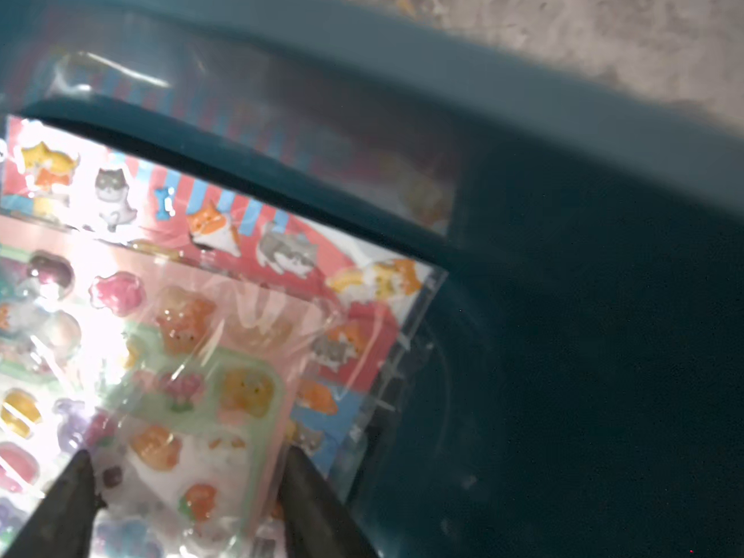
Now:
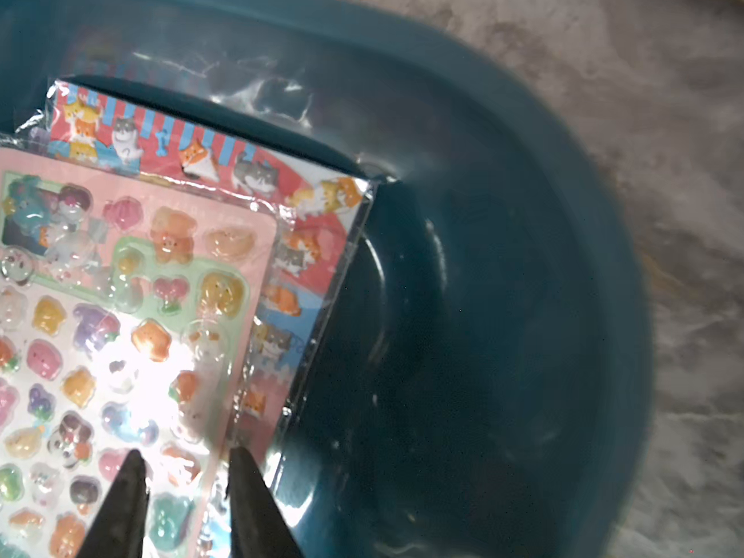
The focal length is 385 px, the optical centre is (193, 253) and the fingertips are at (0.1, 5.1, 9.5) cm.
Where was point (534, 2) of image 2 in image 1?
[729, 78]
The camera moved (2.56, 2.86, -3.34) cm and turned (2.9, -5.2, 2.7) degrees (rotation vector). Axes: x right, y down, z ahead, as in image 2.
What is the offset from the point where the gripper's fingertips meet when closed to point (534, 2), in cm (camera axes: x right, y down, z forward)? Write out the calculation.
Match in image 1: (729, 78)
Lens distortion: small
Without the rotation = (729, 78) rotated by (-2.9, 5.2, -2.7) degrees = (820, 49)
Parallax in x = 820 - 534 = 286 px
Pixels from centre = 820 - 193 = 627 px
Depth = (focal length * move right - pixels from centre * move ahead) / parallax = (385 * 2.56 - 627 * (-3.34)) / 286 = (985.6 - (-2094.18)) / 286 = 3079.78 / 286 = 10.8 cm
Right of the camera: about 9.6 cm
Down from the camera: about -6.6 cm
Offset = (right, down, depth) - fingertips = (9.6, -6.6, 10.8) - (0.1, 5.1, 9.5) = (9.5, -11.7, 1.3) cm
Between the fingers? no
